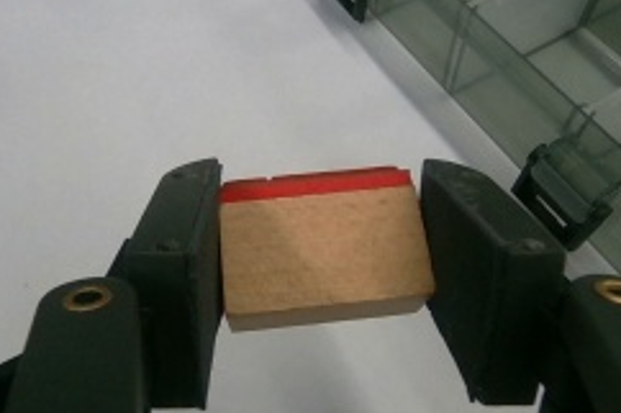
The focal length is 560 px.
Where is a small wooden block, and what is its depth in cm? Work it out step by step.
Pixel: (324, 255)
Endpoints: (317, 175), (331, 318)
Size in pixels = √((331 - 317)² + (318 - 175)²) = 144 px
True size ≈ 2.5 cm
Distance = focal length × true size / size in pixels = 560 × 2.5 / 144 = 9.7 cm
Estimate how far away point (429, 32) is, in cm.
19.1
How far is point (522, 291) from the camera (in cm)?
7.3
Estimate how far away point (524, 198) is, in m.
0.174
